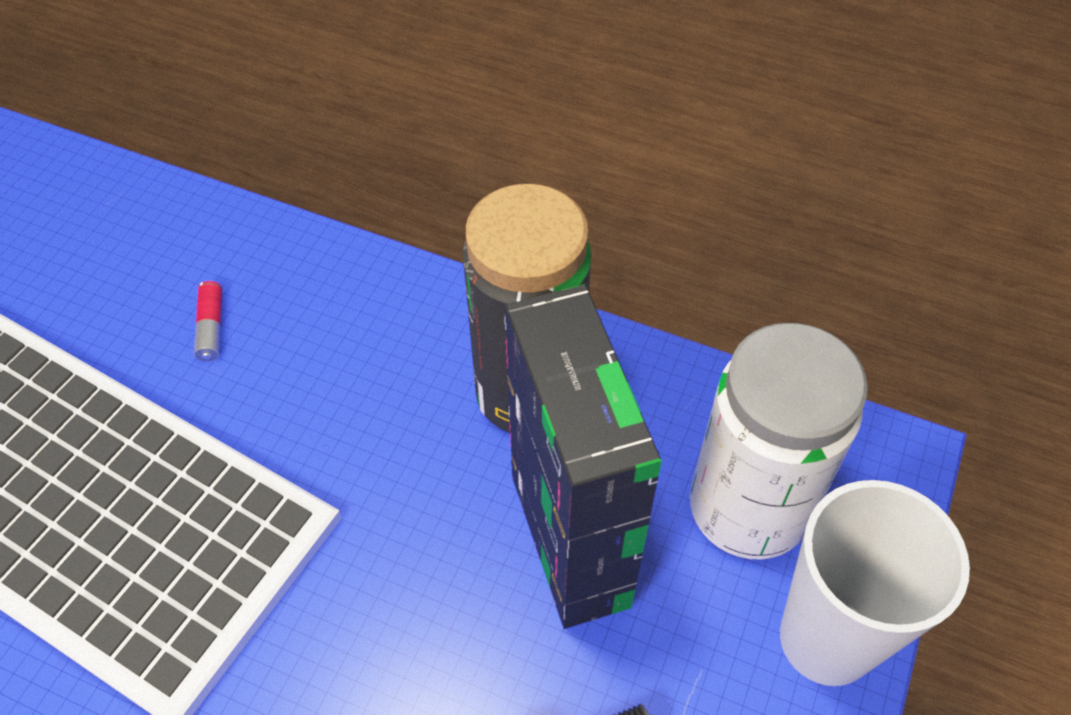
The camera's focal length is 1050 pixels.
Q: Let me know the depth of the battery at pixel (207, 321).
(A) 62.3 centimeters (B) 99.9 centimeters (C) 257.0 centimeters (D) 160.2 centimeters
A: (A) 62.3 centimeters
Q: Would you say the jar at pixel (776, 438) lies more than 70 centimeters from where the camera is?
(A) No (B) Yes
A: (A) No
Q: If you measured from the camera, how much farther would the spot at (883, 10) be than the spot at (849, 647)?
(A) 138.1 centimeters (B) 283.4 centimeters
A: (A) 138.1 centimeters
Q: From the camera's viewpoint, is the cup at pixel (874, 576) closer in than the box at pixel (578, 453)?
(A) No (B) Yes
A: (A) No
